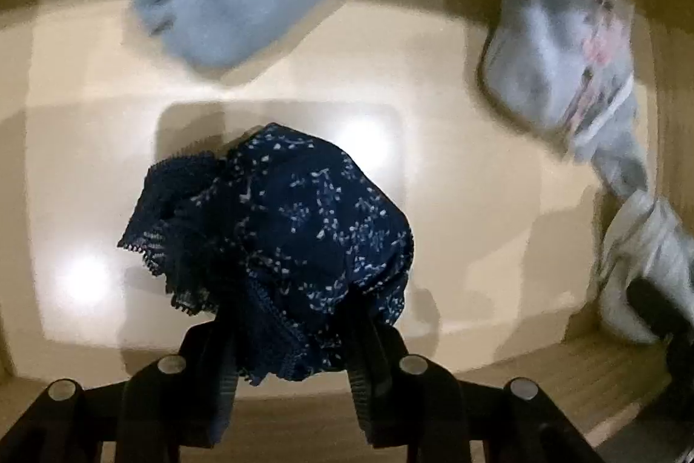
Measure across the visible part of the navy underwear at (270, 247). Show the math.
True size ≈ 5.9 cm
Endpoints: (201, 311), (358, 166)
Size in pixels = √((358 - 201)² + (311 - 166)²) = 214 px
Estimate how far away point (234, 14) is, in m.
0.075
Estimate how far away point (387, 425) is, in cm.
6.0
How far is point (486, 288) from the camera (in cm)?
13.8
